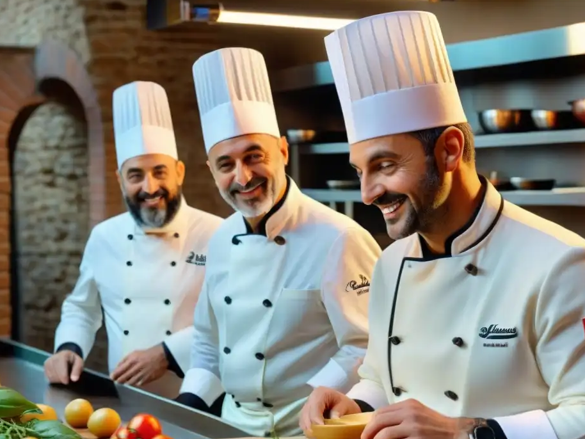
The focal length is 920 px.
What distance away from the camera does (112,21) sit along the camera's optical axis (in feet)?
18.4

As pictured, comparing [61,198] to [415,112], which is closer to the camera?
[415,112]

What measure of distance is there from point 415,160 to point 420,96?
0.15 meters

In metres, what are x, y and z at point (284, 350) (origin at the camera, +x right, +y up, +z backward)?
(-0.02, -0.39, -2.73)

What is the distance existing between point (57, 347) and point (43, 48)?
314cm

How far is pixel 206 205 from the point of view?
19.2ft

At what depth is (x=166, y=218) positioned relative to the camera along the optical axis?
11.7 ft

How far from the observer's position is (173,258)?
12.0 ft

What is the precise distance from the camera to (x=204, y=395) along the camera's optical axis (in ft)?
9.59

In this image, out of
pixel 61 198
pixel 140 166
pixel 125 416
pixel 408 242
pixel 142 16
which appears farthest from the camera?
pixel 61 198

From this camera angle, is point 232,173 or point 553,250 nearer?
point 553,250

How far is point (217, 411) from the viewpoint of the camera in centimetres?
305

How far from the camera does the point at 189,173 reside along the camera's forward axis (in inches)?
228

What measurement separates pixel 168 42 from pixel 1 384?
3.07m

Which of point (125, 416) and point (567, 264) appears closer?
point (567, 264)

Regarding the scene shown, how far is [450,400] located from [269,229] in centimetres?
111

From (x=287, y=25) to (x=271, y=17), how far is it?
0.23 ft

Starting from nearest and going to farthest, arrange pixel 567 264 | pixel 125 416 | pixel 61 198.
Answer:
pixel 567 264 → pixel 125 416 → pixel 61 198

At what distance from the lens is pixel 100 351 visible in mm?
6144

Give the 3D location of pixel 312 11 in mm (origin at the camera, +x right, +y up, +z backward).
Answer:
(124, 1274, -5655)

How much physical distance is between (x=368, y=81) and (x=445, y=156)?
268mm

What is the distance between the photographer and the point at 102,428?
85.4 inches

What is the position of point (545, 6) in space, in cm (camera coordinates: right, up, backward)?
(116, 97, -422)
